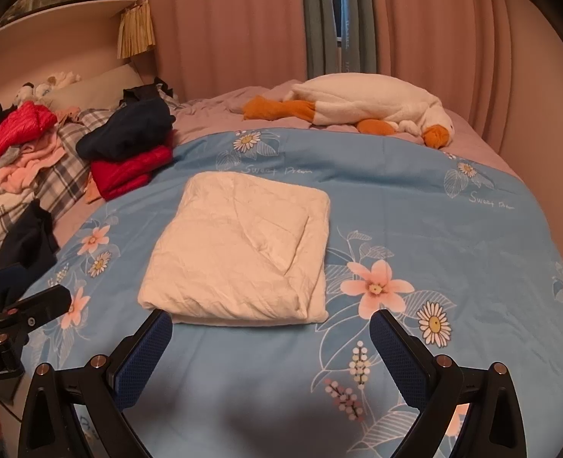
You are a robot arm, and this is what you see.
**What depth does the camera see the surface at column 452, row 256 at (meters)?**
About 0.33 m from the camera.

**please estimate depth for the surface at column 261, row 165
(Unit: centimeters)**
The surface at column 261, row 165 sits about 56 cm away.

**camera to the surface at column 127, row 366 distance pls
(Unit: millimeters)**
61 mm or so.

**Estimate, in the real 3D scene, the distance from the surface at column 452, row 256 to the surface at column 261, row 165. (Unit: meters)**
About 0.46 m apart.

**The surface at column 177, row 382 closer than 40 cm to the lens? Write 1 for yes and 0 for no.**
1

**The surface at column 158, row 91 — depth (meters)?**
About 1.02 m from the camera.

